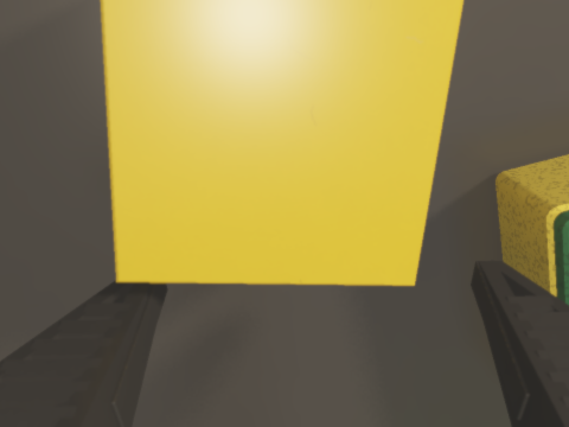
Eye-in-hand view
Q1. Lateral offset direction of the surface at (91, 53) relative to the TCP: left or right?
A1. left

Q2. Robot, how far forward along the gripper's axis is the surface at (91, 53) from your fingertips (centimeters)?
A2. 4.3

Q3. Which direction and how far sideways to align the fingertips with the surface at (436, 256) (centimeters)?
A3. right 3.6

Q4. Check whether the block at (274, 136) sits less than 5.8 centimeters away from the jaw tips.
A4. yes

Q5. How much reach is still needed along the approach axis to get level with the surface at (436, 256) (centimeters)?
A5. 4.0

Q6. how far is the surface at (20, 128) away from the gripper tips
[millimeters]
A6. 83

